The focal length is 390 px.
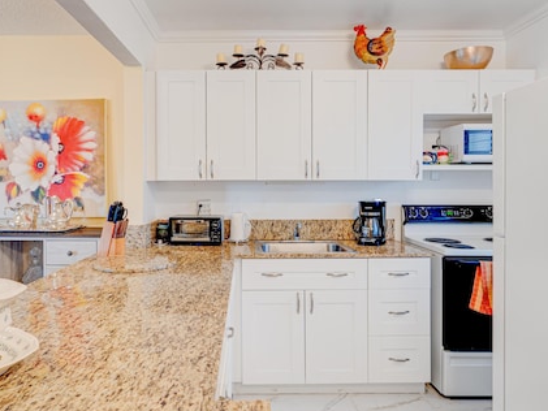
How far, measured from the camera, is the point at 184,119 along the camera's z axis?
266 centimetres

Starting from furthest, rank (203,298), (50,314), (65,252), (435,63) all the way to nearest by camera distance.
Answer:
(435,63), (65,252), (203,298), (50,314)

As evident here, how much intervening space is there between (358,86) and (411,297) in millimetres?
1440

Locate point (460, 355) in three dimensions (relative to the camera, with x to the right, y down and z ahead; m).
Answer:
(1.11, 0.90, 2.49)

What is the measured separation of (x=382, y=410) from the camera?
2383 mm

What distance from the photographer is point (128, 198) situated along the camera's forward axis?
2.56 meters

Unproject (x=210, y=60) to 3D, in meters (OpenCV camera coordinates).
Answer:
(-0.49, -1.12, 2.91)

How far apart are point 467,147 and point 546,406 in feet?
6.02

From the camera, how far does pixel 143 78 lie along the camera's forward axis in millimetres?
2539

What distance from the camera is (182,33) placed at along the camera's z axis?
2833 millimetres

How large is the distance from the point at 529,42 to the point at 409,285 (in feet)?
6.37

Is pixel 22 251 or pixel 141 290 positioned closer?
pixel 141 290

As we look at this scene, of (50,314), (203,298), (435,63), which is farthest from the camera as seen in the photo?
(435,63)

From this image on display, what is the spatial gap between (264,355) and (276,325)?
0.20 meters

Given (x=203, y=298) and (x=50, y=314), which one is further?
(x=203, y=298)

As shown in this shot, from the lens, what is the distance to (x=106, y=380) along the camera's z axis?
30.7 inches

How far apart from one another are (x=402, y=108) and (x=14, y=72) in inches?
115

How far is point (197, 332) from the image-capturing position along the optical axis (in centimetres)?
106

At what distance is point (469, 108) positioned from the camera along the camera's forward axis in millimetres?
2797

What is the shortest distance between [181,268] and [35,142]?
1825 mm

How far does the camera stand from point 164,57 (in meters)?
2.89

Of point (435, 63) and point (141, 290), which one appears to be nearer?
point (141, 290)

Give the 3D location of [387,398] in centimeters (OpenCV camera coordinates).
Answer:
(69, 119, 252)
